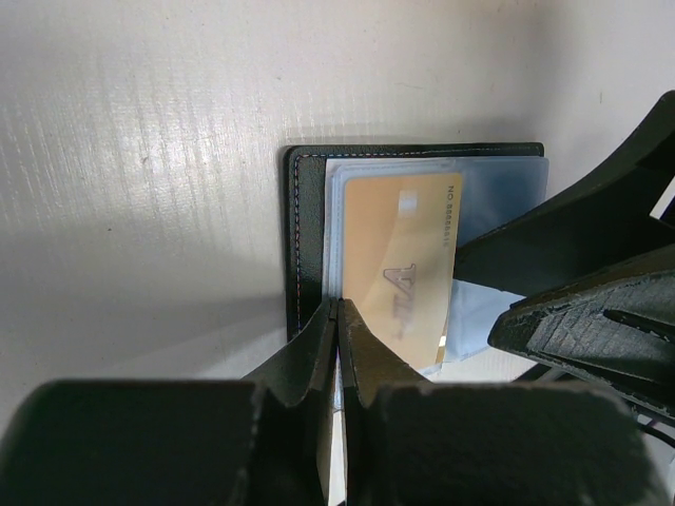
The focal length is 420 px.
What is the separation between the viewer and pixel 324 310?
12.8 cm

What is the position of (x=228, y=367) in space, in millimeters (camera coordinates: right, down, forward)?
(-35, 34, 130)

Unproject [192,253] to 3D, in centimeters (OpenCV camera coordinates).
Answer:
(-4.1, -0.2, 11.5)

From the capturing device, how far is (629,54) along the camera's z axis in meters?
0.264

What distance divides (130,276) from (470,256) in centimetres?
12.7

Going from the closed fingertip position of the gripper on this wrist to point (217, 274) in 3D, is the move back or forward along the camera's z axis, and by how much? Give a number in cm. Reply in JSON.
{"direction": "back", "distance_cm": 2.8}

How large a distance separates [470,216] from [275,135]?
92mm

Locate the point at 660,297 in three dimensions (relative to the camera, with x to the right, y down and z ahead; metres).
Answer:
(0.095, 0.011, 0.121)

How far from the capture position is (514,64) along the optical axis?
19.0cm

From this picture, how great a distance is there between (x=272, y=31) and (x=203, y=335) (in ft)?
0.296

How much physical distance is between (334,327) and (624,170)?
5.18 inches

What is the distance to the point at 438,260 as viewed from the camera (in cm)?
16.4

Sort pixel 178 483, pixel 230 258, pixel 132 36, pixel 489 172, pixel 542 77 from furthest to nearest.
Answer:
pixel 542 77 > pixel 489 172 > pixel 230 258 > pixel 132 36 > pixel 178 483

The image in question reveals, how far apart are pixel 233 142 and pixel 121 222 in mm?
37

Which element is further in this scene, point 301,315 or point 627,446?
point 301,315

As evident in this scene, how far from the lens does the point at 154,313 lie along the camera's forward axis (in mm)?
112

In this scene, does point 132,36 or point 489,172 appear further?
point 489,172

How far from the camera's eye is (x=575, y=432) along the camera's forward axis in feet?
0.099

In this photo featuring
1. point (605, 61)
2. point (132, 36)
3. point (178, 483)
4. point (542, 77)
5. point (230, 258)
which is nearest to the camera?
point (178, 483)

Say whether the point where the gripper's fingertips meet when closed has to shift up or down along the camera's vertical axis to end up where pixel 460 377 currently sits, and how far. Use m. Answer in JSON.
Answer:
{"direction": "down", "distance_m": 0.046}

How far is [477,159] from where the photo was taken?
0.170 m

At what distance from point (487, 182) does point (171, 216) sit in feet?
0.424

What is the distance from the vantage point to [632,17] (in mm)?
256

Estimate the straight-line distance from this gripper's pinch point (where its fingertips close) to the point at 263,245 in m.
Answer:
0.037

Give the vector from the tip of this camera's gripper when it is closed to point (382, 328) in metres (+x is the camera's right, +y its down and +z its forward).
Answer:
(0.018, 0.009, 0.007)

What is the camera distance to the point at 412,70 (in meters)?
0.152

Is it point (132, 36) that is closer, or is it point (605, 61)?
point (132, 36)
